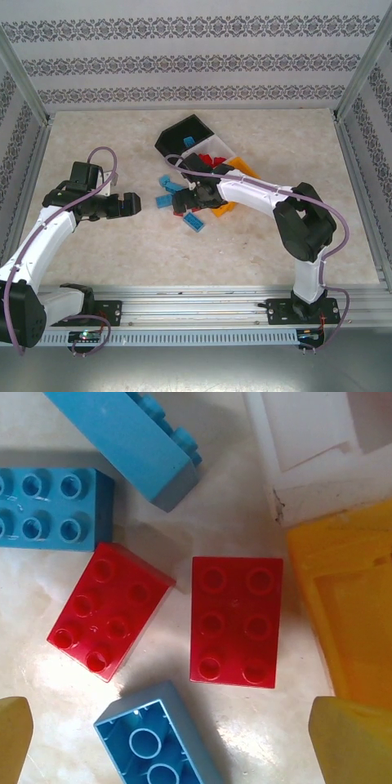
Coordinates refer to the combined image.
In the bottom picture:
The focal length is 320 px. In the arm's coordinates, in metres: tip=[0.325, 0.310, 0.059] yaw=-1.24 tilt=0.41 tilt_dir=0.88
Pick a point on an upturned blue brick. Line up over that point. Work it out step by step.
Upturned blue brick: pixel (153, 751)
Going straight down, the gripper lands at: (187, 677)
Offset right in the image ≈ -0.013 m
Offset up in the image ≈ -0.031 m
Image right, in the arm's axes = (cos(yaw), sin(yaw)) = (cos(-1.24), sin(-1.24)) = (0.325, -0.946)
Image up, in the arm's axes = (-sin(yaw), cos(yaw)) = (0.946, 0.325)
Move = offset right × image right + offset up × image up = -0.013 × (0.325, -0.946) + (-0.031) × (0.946, 0.325) = (-0.034, 0.002) m
New position = tip + move = (0.325, 0.310) + (-0.034, 0.002) = (0.291, 0.312) m
Length of the move = √((-0.034)² + 0.002²) = 0.034 m
Lined up to begin with (within 0.02 m)? 0.034 ≥ 0.02, so no
